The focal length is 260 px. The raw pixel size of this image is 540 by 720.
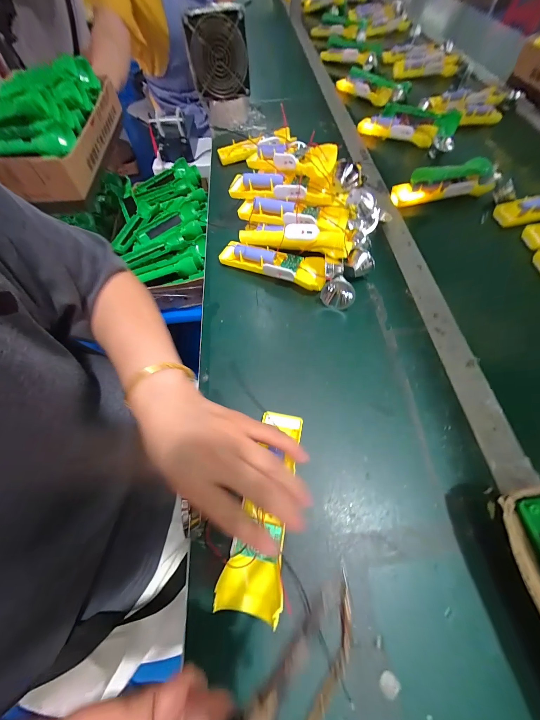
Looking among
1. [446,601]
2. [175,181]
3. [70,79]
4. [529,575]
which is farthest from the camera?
[175,181]

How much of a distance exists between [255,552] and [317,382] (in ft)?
0.590

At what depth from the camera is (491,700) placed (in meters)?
0.187

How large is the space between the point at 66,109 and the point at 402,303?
69.5 centimetres

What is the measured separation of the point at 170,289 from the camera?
562 mm

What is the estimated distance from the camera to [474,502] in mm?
245

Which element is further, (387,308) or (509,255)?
(509,255)

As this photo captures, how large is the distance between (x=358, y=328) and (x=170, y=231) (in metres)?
0.516

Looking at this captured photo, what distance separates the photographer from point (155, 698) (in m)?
0.146

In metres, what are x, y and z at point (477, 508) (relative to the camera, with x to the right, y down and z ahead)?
(0.197, 0.141, 0.243)

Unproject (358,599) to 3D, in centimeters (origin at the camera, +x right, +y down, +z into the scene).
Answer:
(7.5, 20.3, 21.8)

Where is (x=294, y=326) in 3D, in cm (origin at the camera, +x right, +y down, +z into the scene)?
(3.4, -4.6, 35.5)

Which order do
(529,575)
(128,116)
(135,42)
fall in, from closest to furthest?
1. (529,575)
2. (135,42)
3. (128,116)

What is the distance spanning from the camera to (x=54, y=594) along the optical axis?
0.591 ft

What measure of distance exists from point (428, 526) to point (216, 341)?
0.303 meters

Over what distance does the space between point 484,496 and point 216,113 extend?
0.867 m

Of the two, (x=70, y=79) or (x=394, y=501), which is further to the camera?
(x=70, y=79)

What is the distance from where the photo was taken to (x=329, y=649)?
0.113m

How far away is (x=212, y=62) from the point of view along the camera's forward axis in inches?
21.36

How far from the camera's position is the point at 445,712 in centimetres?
18.5

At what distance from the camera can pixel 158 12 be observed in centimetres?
79.3

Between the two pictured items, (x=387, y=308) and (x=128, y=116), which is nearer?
(x=387, y=308)

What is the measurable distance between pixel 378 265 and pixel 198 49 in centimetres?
60.2
